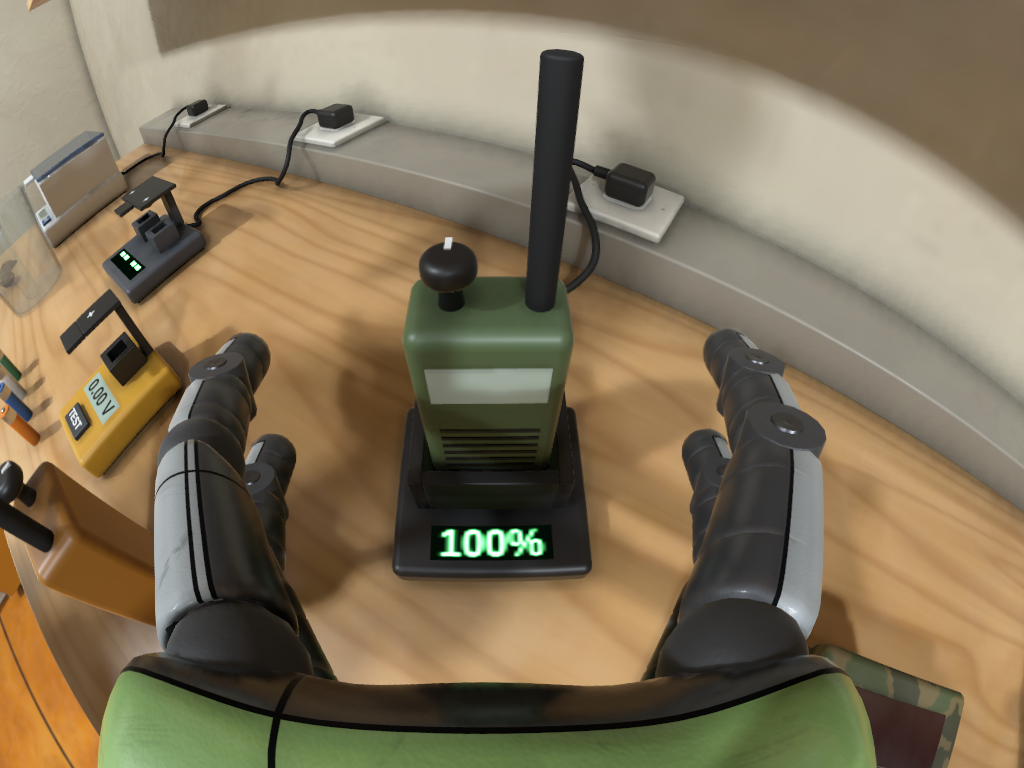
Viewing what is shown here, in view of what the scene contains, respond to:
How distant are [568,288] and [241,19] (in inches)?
26.28

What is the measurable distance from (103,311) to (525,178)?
0.360 meters

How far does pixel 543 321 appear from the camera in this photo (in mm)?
140

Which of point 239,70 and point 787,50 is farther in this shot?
point 239,70

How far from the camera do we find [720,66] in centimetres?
26.0

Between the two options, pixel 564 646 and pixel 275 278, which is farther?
pixel 275 278

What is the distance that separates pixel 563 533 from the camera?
0.703ft

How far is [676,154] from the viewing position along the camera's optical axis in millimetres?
338

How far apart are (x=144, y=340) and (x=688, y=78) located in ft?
1.538

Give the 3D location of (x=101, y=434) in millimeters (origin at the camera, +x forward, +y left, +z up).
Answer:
(223, 292, -36)

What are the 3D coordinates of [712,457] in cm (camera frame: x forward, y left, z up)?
(12.9, -6.3, -2.3)

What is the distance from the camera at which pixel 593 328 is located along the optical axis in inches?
12.86

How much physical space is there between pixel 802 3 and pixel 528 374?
33.5 cm

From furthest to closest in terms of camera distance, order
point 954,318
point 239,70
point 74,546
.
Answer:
point 239,70 > point 954,318 > point 74,546

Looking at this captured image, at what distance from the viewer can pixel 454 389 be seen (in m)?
0.153

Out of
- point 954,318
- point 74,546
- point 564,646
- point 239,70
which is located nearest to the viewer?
point 74,546

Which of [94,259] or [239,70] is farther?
[239,70]

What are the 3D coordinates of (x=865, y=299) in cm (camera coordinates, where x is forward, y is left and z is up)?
(30.4, -31.0, 7.4)

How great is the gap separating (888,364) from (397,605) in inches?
14.75

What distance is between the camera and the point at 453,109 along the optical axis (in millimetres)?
418

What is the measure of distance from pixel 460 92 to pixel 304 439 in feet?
1.225

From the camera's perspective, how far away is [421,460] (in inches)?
7.93

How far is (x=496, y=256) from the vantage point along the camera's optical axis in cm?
37.5
